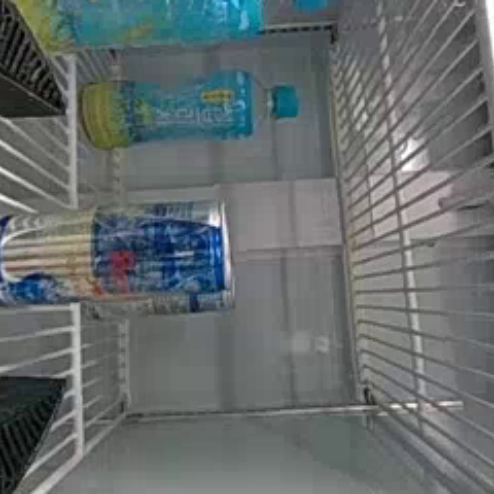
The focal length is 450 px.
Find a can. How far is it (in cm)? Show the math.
Location: (106, 252)
Edges: (100, 206), (105, 299)
Size in the image = √((105 - 100)² + (299 - 206)²) = 93 px
Actual size ≈ 4.9 cm
Distance = focal length × actual size / size in the image = 450 × 4.9 / 93 = 23.7 cm
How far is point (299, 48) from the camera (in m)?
0.586
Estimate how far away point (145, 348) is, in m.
0.549
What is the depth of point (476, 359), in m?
0.538
